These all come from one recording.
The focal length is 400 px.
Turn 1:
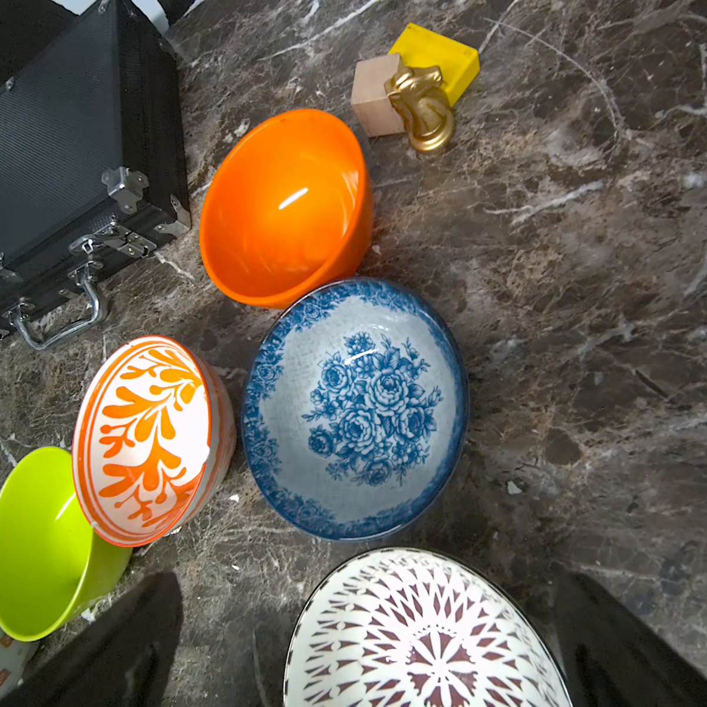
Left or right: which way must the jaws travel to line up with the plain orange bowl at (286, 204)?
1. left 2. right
1.
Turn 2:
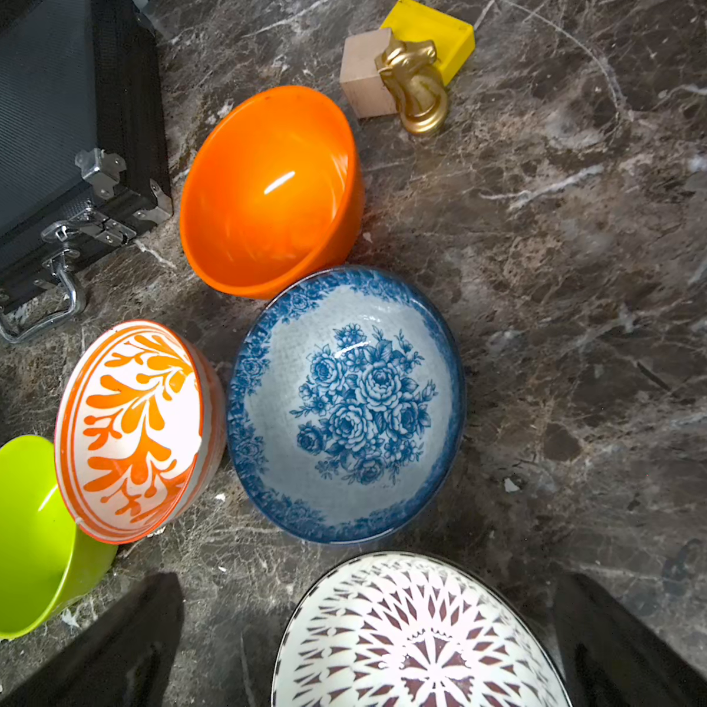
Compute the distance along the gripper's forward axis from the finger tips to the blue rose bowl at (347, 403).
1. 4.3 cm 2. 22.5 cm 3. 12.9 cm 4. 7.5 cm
3.
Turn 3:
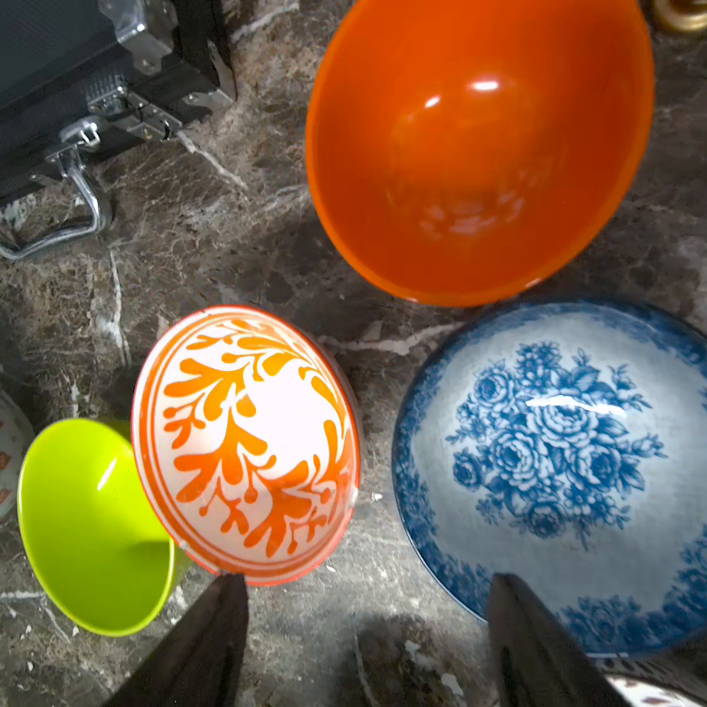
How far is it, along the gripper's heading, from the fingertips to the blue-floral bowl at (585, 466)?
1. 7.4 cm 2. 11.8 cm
1.
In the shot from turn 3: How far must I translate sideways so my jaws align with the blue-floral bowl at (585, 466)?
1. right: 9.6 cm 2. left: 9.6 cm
1.
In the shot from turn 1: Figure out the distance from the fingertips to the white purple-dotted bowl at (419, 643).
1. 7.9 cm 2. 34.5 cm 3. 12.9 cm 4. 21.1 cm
3.
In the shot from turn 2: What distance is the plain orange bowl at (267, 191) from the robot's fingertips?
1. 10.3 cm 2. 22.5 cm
2.
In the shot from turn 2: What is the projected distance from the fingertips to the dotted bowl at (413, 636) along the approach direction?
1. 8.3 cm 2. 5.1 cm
2.
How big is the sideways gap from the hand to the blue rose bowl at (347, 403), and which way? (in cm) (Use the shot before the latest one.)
Left: 0.9 cm.
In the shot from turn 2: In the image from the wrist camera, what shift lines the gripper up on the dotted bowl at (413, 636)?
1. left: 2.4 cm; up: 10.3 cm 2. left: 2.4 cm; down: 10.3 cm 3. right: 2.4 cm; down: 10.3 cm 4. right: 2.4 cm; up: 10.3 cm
3.
